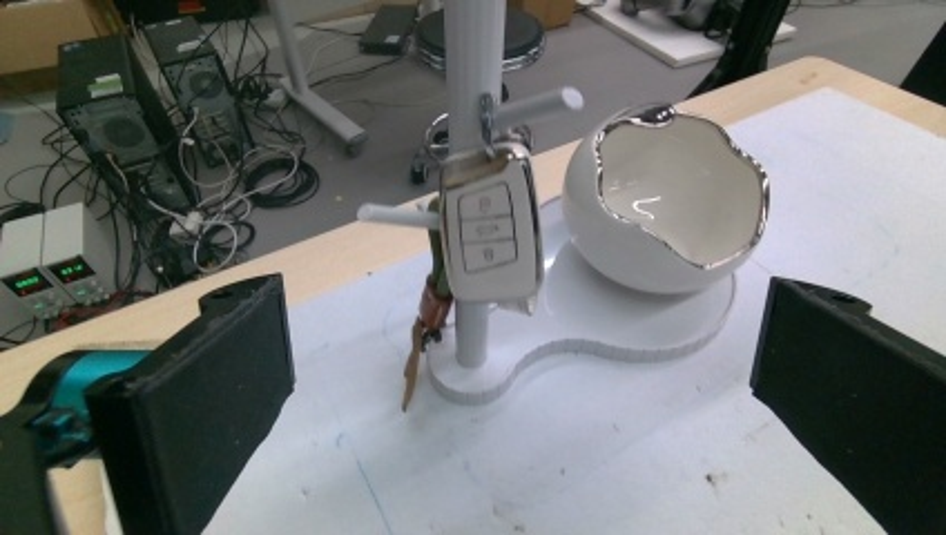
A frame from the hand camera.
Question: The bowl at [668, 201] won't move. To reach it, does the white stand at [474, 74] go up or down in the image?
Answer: Down

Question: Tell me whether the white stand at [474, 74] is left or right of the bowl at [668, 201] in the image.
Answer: Left

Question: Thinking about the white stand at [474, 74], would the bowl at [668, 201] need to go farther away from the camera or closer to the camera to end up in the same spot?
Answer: Closer

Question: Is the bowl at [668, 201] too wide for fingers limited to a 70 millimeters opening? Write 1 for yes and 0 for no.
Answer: 1

